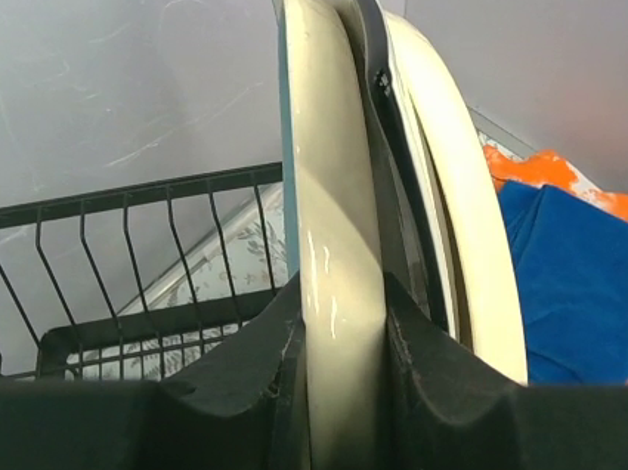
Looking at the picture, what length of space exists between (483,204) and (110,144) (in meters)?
0.387

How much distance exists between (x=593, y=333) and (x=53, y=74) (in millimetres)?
426

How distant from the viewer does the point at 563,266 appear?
457mm

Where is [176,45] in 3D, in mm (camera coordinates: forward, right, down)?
(442, -104, -144)

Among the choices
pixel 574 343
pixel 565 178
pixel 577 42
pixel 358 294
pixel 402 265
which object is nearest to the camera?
pixel 358 294

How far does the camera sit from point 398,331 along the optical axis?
100 mm

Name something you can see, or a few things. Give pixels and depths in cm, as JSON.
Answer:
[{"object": "upright cream plate", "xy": [328, 150], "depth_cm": 11.9}]

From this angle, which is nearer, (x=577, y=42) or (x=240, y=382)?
(x=240, y=382)

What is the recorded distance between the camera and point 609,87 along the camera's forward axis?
513 millimetres

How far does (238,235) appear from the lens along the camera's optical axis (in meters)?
0.600

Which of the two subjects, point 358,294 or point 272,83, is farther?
point 272,83

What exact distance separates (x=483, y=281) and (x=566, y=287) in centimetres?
36.2

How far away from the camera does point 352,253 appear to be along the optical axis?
0.113 metres

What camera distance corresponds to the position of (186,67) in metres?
0.463

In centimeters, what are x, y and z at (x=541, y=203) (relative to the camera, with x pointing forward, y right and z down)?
(49.0, 19.8, -2.8)

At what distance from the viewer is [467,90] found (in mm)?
658

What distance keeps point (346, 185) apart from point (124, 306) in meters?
0.518

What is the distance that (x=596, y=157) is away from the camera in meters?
0.576
